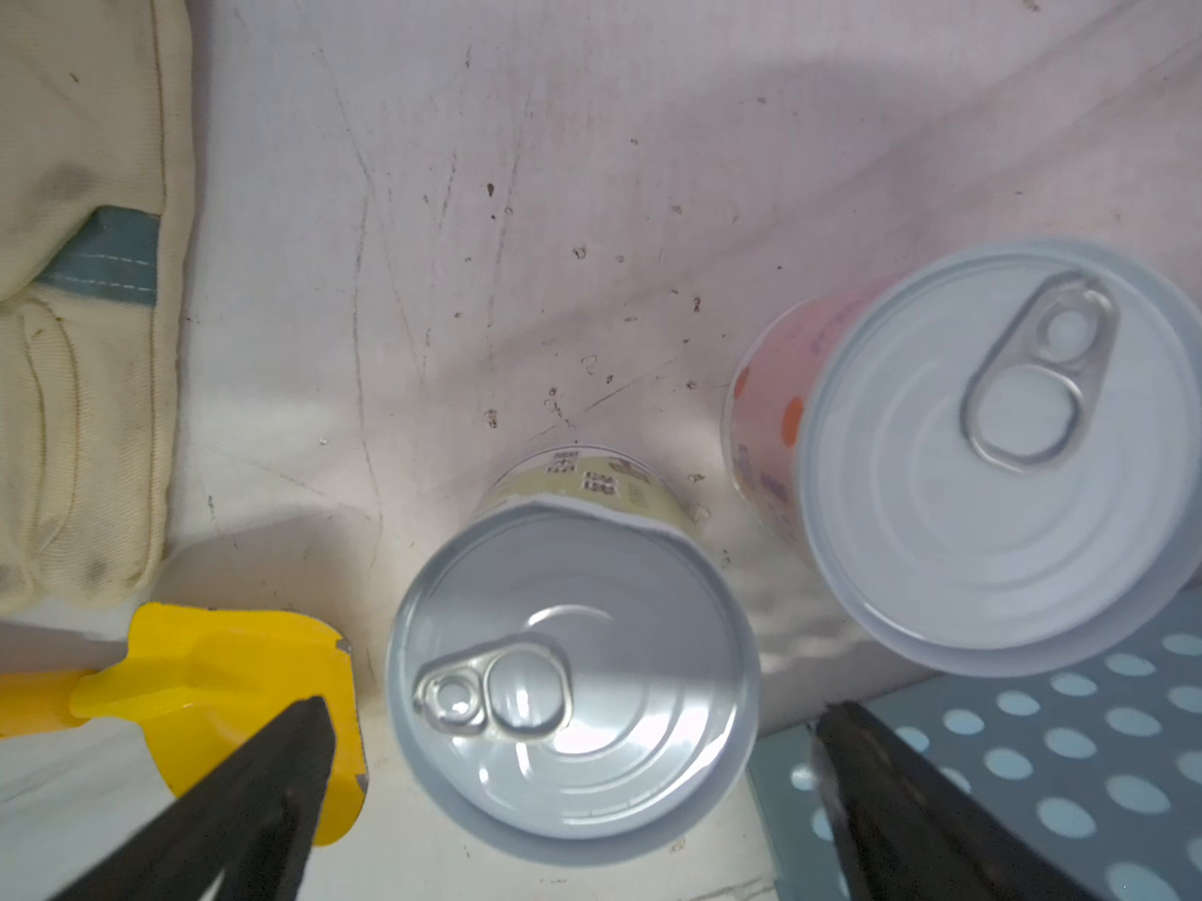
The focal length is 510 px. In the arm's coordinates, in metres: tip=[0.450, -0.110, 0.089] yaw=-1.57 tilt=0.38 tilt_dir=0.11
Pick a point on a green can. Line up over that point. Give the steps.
Green can: pixel (575, 678)
Where the gripper would land: (582, 706)
Offset right in the picture: about -0.001 m
Offset up in the picture: about 0.005 m
Picture right, in the arm's axes = (cos(yaw), sin(yaw)) = (cos(-1.57), sin(-1.57)) = (0.001, -1.000)
Picture up, in the arm's axes = (-sin(yaw), cos(yaw)) = (1.000, 0.001)
Move = offset right * picture right + offset up * picture up = -0.001 * (0.001, -1.000) + 0.005 * (1.000, 0.001) = (0.005, 0.001) m
Target = tip + move = (0.450, -0.110) + (0.005, 0.001) = (0.455, -0.109) m
Length of the move = sqrt(0.005^2 + 0.001^2) = 0.005 m
Lined up before the move (within 0.02 m)? 0.005 < 0.02, so yes
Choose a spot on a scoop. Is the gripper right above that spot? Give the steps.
Scoop: pixel (223, 685)
Where the gripper would land: (582, 706)
Offset right in the picture: about -0.120 m
Offset up in the picture: about -0.030 m (measured in the arm's xy plane; from this camera angle, the point appears above the landing spot)
Picture right, in the arm's axes = (cos(yaw), sin(yaw)) = (cos(-1.57), sin(-1.57)) = (0.001, -1.000)
Picture up, in the arm's axes = (-sin(yaw), cos(yaw)) = (1.000, 0.001)
Move = offset right * picture right + offset up * picture up = -0.120 * (0.001, -1.000) + (-0.030) * (1.000, 0.001) = (-0.030, 0.120) m
Target = tip + move = (0.450, -0.110) + (-0.030, 0.120) = (0.420, 0.010) m
Length of the move = sqrt((-0.030)^2 + 0.120^2) = 0.124 m
Lined up (within 0.02 m)? 0.124 >= 0.02, so no
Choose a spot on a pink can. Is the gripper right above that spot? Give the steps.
Pink can: pixel (1010, 460)
Where the gripper would land: (582, 706)
Offset right in the picture: about 0.079 m
Offset up in the picture: about 0.047 m
Picture right, in the arm's axes = (cos(yaw), sin(yaw)) = (cos(-1.57), sin(-1.57)) = (0.001, -1.000)
Picture up, in the arm's axes = (-sin(yaw), cos(yaw)) = (1.000, 0.001)
Move = offset right * picture right + offset up * picture up = 0.079 * (0.001, -1.000) + 0.047 * (1.000, 0.001) = (0.047, -0.079) m
Target = tip + move = (0.450, -0.110) + (0.047, -0.079) = (0.497, -0.189) m
Length of the move = sqrt(0.047^2 + (-0.079)^2) = 0.092 m
Lined up (within 0.02 m)? 0.092 >= 0.02, so no
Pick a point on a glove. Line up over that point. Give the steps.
Glove: pixel (28, 312)
Where the gripper would land: (582, 706)
Offset right in the picture: about -0.160 m
Offset up in the picture: about 0.081 m
Picture right, in the arm's axes = (cos(yaw), sin(yaw)) = (cos(-1.57), sin(-1.57)) = (0.001, -1.000)
Picture up, in the arm's axes = (-sin(yaw), cos(yaw)) = (1.000, 0.001)
Move = offset right * picture right + offset up * picture up = -0.160 * (0.001, -1.000) + 0.081 * (1.000, 0.001) = (0.081, 0.160) m
Target = tip + move = (0.450, -0.110) + (0.081, 0.160) = (0.531, 0.050) m
Length of the move = sqrt(0.081^2 + 0.160^2) = 0.179 m
Lined up before the move (within 0.02 m)? 0.179 >= 0.02, so no
